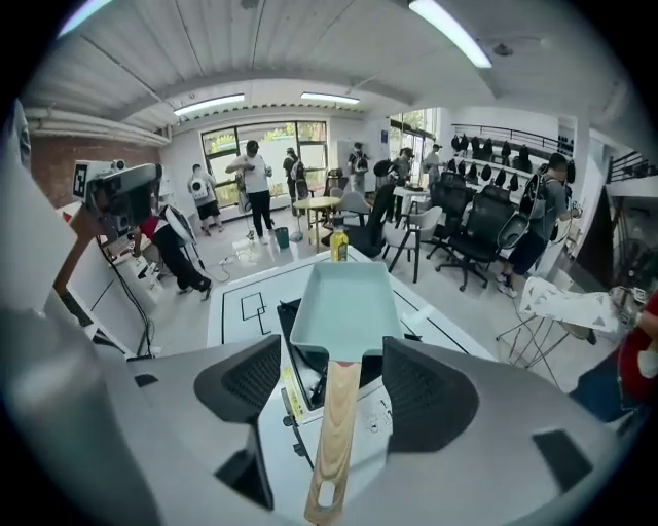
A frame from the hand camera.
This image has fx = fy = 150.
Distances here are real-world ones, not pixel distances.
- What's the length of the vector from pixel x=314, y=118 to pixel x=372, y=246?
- 4.60 m
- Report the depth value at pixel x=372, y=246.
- 1.39 m
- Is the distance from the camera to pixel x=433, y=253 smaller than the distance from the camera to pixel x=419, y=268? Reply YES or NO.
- NO
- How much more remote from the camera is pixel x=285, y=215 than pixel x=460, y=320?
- 2.75 m
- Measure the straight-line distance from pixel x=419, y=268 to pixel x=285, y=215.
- 3.38 m
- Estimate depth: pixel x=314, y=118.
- 3.54 m
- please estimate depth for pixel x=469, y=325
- 1.09 m
